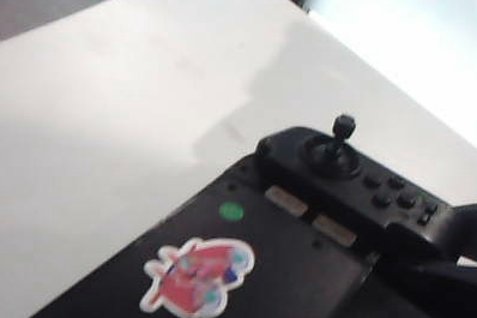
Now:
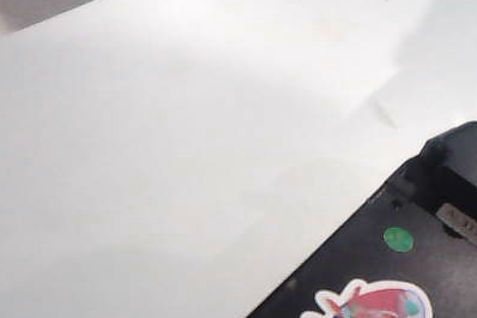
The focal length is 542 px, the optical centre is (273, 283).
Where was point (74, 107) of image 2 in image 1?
out of view
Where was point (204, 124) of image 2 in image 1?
[79, 137]
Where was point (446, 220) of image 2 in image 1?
[272, 198]
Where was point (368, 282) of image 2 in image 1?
[203, 240]
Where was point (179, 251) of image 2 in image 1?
[53, 230]
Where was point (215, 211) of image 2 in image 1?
[86, 201]
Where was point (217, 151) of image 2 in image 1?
[90, 157]
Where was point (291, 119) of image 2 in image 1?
[156, 134]
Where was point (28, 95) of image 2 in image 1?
out of view
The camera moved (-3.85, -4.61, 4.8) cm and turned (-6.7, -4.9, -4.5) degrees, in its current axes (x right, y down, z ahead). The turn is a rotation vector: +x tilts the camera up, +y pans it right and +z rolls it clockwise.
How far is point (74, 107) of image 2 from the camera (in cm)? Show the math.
Match in image 1: out of view, so can't triangulate
Depth ≈ 20.4 cm
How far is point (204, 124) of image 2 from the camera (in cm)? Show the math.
Match in image 1: (79, 137)
Lens distortion: small
With the camera's turn undone = (79, 137) rotated by (6.7, 4.9, 4.5) degrees = (138, 58)
Shift in x = 138 − 204 = -66 px
Pixels from centre = 138 − 273 = -135 px
Depth = (focal length × move right − pixels from centre × move ahead) ÷ shift = (542 × (-3.85) − (-135) × 4.8) ÷ (-66) = (-2086.7 − (-648)) ÷ (-66) = -1438.7 ÷ (-66) = 21.8 cm
